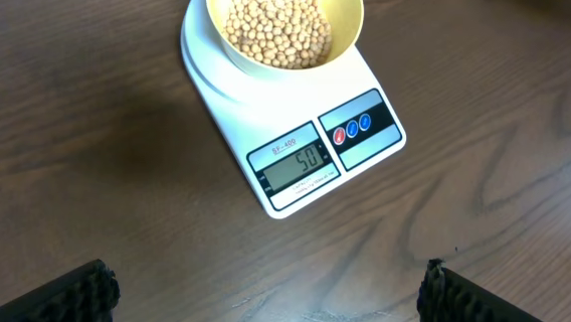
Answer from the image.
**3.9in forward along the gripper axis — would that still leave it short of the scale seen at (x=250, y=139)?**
Yes

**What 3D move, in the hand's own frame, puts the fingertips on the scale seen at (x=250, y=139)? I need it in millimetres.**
left 18 / down 26 / forward 187

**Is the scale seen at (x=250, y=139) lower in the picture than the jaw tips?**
No

